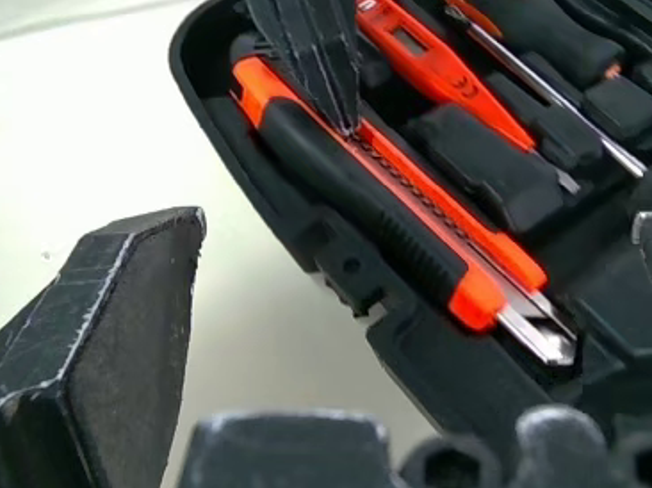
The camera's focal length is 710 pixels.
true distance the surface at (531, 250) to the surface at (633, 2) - 0.095 metres.
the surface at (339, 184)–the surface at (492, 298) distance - 0.054 metres.
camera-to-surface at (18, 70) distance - 0.278 metres.
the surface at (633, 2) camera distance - 0.222 metres.
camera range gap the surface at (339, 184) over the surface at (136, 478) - 0.128 metres.
